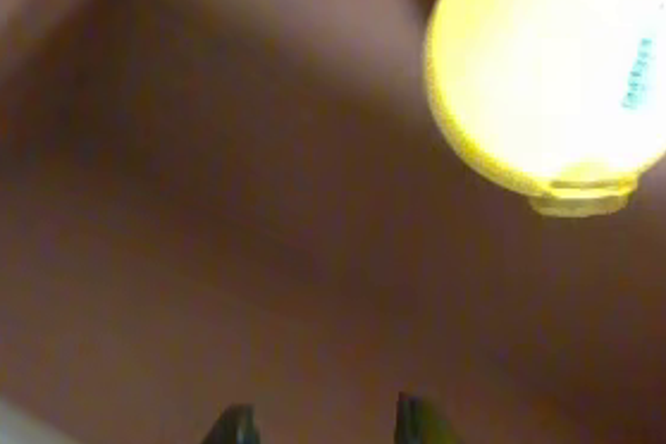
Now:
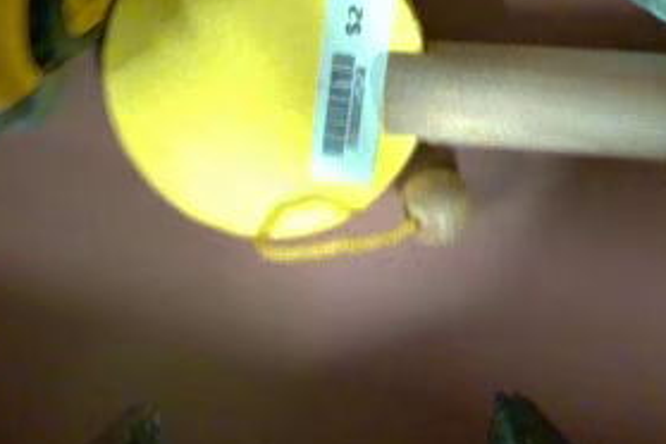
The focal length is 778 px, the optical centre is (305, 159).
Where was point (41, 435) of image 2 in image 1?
[325, 207]
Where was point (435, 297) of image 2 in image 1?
out of view
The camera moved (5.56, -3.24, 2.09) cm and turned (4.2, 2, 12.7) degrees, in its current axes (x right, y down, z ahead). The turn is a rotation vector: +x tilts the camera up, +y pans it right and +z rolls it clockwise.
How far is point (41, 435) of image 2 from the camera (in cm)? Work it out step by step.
Match in image 1: (325, 207)
Lens distortion: small
Corrected for the turn = (325, 207) rotated by (-4.2, -2, -12.7) degrees = (315, 261)
Disparity in x = 315 − 41 = 274 px
Pixels from centre = 315 − 305 = 10 px
Depth = (focal length × move right − pixels from centre × move ahead) ÷ disparity = (778 × 5.56 − 10 × 2.09) ÷ 274 = (4325.68 − 20.9) ÷ 274 = 4304.78 ÷ 274 = 15.7 cm
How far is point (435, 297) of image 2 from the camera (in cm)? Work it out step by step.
Match in image 1: out of view, so can't triangulate
Depth by eye ≈ 13.7 cm
